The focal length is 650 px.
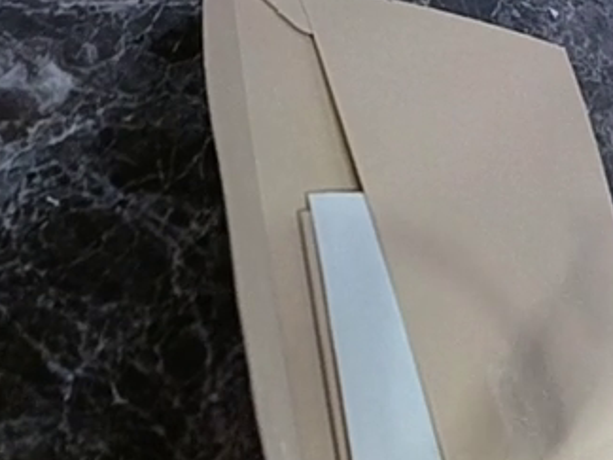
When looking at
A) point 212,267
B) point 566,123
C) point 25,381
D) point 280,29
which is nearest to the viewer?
point 25,381

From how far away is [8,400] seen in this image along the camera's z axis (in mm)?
92

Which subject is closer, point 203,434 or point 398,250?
point 203,434

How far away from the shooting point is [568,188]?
17.0cm

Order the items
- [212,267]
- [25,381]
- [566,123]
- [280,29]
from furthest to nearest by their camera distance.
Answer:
1. [566,123]
2. [280,29]
3. [212,267]
4. [25,381]

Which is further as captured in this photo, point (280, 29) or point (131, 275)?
point (280, 29)

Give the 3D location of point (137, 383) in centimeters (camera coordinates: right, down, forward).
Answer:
(-2.8, 2.5, 10.2)

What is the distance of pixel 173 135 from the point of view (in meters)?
0.120

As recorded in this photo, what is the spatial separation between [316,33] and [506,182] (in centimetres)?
5.9

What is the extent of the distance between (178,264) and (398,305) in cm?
4.5

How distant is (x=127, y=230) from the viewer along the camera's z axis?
4.34 inches

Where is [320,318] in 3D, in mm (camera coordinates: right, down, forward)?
(3, 16, 120)

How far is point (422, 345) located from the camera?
12.8 cm

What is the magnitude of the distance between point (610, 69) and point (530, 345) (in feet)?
0.388

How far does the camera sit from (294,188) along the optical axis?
127mm

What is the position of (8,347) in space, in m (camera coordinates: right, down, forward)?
(-0.047, 0.018, 0.095)

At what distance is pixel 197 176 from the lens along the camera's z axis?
120mm

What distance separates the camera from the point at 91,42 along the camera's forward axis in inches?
4.65

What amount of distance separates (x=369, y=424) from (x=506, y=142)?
85 mm

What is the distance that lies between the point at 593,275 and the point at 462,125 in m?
0.054

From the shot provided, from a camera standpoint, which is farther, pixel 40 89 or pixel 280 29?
pixel 280 29

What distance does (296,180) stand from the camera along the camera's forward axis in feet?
0.421

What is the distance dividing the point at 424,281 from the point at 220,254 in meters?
0.044
